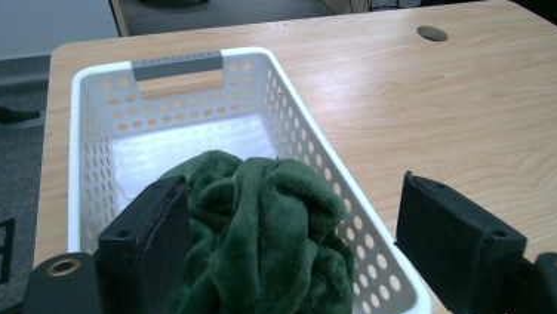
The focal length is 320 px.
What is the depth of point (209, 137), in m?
0.326
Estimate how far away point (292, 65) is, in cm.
42.0
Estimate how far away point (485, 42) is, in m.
0.498
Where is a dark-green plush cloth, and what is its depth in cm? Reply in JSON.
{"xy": [259, 301], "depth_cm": 15.6}
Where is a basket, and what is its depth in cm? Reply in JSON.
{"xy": [139, 134], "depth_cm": 31.8}
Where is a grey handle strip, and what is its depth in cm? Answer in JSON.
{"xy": [163, 67], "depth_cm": 28.0}
